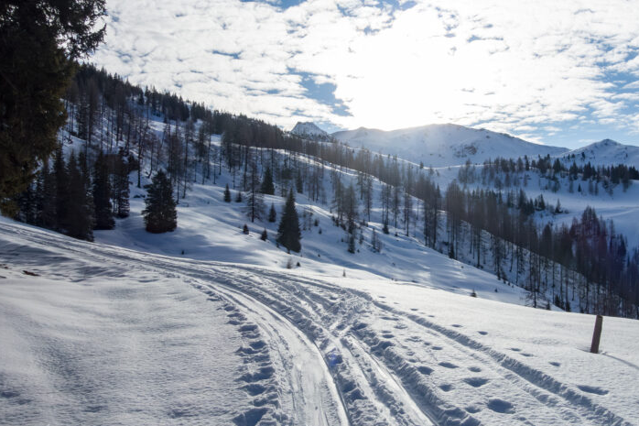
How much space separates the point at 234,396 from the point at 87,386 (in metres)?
1.72

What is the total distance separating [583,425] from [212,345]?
565 centimetres

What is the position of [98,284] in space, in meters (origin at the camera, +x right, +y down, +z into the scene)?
(-6.22, 2.11, 13.12)

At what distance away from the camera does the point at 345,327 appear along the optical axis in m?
8.93

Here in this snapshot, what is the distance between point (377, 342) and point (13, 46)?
31.4 feet

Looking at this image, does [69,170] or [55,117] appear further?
[69,170]

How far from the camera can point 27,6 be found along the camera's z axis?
33.1 ft

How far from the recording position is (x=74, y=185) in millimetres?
44371

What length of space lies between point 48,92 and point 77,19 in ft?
5.77

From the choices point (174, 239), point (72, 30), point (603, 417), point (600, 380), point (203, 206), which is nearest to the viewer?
point (603, 417)

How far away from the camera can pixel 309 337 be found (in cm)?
831

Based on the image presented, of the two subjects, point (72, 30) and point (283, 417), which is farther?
point (72, 30)

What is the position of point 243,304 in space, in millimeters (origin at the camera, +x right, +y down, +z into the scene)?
(-1808, 2297, 10749)

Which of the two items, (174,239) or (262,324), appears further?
(174,239)

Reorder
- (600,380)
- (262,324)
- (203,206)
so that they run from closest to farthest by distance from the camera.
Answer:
1. (600,380)
2. (262,324)
3. (203,206)

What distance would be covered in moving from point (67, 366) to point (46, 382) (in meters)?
0.55

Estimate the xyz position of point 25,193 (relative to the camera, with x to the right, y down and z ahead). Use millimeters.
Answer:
(-30266, -1795, 49342)

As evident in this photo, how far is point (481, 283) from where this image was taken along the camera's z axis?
193 ft

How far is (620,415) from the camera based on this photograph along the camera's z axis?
4.28 m

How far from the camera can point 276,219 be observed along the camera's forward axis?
73.1m

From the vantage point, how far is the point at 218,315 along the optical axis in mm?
9613

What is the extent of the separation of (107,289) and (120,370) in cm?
680

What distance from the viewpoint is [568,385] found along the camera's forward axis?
513 centimetres
